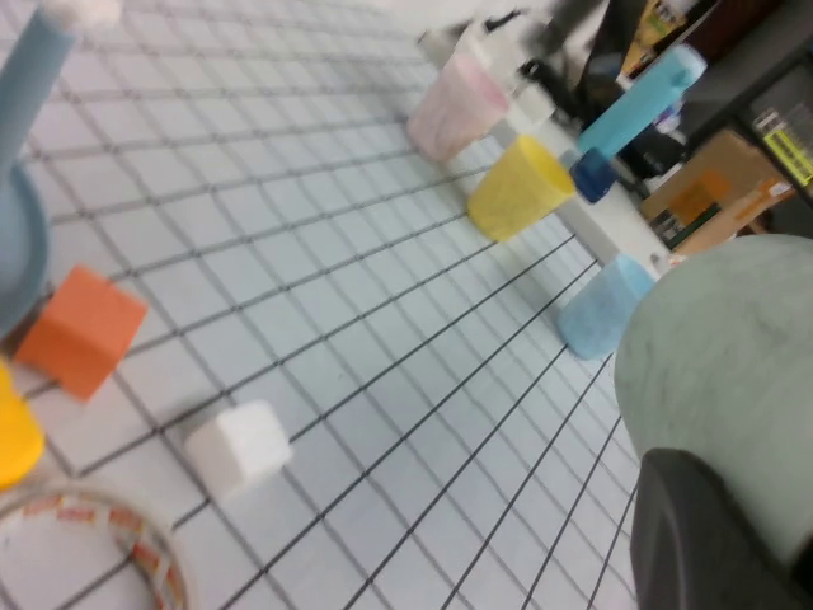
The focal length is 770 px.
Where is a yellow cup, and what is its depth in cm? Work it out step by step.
Position in the image: (526, 184)
Opposite edges: (481, 229), (552, 157)
Size in pixels = √((552 - 481)² + (229 - 157)²) = 101 px
Actual size ≈ 11.4 cm
Distance from the camera = focal length · actual size / size in pixels = 770 · 11.4 / 101 = 86.9 cm
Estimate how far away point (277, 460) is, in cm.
38.9
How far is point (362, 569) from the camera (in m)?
0.414
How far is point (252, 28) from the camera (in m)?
0.773
